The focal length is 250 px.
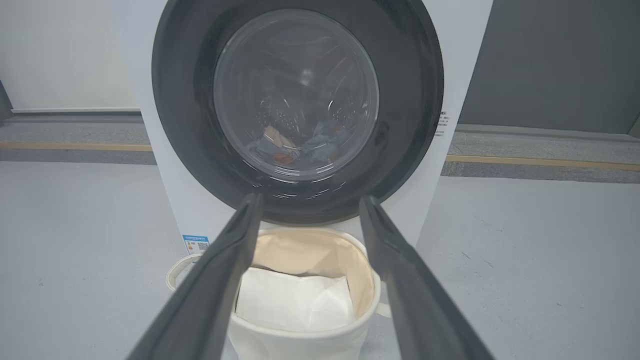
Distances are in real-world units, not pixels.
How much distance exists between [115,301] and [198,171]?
17.86 inches

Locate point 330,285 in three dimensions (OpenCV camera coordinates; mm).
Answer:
(27, 264, 577)

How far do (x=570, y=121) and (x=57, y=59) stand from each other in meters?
2.969

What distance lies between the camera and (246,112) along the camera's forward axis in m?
0.506

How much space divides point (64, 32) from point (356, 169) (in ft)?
5.507

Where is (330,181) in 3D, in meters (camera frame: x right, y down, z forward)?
(0.025, 0.016, 0.514)

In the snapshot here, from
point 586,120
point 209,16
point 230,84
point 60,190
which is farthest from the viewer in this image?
point 586,120

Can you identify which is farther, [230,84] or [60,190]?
[60,190]

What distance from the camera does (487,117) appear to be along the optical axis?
4.654 ft

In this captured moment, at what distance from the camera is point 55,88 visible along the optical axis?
130.0 cm

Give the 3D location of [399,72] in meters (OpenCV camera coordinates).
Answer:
(0.130, -0.164, 0.388)

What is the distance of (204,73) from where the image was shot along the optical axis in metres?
0.418

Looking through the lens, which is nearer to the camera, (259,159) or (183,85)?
(183,85)

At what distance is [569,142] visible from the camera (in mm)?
1418

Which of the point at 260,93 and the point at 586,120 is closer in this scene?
the point at 260,93

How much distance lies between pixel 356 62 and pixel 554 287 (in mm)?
862

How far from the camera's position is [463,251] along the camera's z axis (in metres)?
0.797

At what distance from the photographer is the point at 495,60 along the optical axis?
4.119 feet

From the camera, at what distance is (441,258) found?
2.521ft

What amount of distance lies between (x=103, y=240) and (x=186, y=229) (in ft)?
1.428

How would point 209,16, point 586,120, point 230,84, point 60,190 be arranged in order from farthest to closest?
point 586,120 > point 60,190 > point 230,84 > point 209,16

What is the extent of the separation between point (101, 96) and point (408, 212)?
1.724 m

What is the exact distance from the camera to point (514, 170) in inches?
48.20
